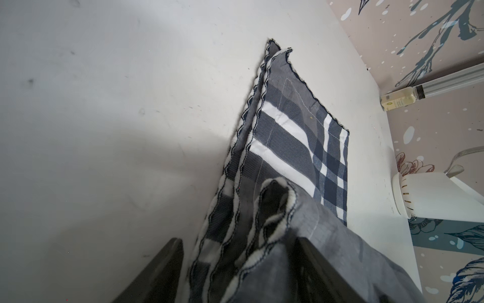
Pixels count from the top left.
from the fingertips, is the layered roll at x=235, y=210 under 0.07 meters away
[A] Yes
[B] No
A
